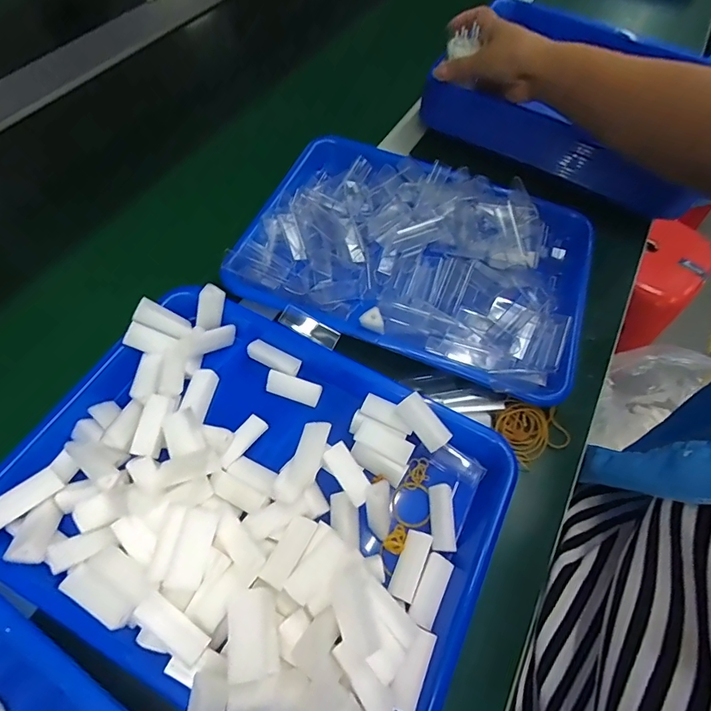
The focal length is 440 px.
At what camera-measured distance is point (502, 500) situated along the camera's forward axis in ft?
1.103

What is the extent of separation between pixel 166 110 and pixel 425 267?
129.4 cm

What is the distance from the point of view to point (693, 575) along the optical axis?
226 mm

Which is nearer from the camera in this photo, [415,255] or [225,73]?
[415,255]

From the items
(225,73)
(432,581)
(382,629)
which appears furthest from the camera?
(225,73)

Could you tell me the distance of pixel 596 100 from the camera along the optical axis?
416 mm

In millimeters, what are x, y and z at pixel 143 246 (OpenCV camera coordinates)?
(-737, -377, 1517)

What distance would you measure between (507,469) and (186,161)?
4.768ft

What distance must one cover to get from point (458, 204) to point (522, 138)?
0.140 m

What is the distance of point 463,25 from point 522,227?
9.25 inches

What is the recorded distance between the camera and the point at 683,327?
1.557m

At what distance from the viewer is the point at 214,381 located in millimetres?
368

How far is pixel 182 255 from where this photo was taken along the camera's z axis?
5.193 ft

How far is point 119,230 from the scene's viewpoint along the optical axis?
1.472m

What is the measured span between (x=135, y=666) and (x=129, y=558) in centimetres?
6.0

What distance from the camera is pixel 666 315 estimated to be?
2.984 ft

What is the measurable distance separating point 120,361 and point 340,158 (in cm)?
32.6

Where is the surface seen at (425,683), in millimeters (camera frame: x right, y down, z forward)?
(44, 202, 269)

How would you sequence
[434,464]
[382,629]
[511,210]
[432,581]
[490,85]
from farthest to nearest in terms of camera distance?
1. [490,85]
2. [511,210]
3. [434,464]
4. [432,581]
5. [382,629]

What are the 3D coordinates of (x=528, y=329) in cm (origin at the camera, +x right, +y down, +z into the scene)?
(16.2, -2.4, 40.9)

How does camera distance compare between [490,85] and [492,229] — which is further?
[490,85]

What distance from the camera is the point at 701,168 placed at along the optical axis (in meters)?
0.385

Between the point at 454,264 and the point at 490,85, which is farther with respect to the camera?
the point at 490,85
